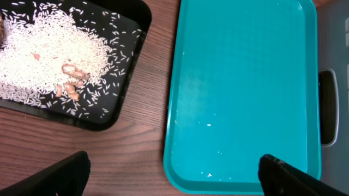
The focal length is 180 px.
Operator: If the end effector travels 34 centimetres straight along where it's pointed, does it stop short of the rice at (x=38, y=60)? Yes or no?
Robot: No
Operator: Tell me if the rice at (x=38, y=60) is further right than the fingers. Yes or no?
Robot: No
